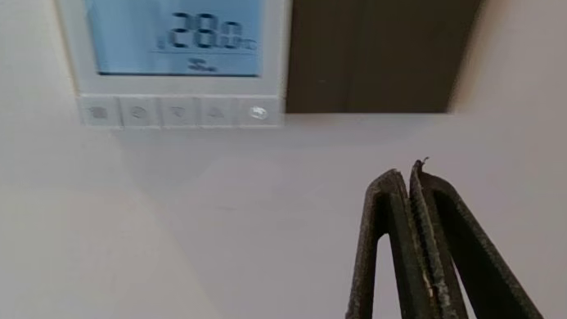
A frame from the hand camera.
1. So how far away from us is the panel at column 173, row 15 in this picture? (in cm)
20.7
2. Range to the point at column 48, row 104? (in cm)
24.0
3. how far between the point at column 401, row 195 and the panel at column 173, row 15
(in cm)
12.9
4. Which is more close to camera, the point at column 134, row 44 or the point at column 341, row 289?
point at column 134, row 44
5. Which is at less depth: the point at column 401, row 195 or the point at column 552, row 249?
point at column 401, row 195
6. What distance separates the point at column 552, row 249 from the point at column 341, row 289? (in cm)
14.6
7. The point at column 153, row 15 further away than the point at column 69, row 226? Answer yes or no.
no
8. Say how far the point at column 48, row 104 is from the point at column 69, row 226. (in cm)
6.9
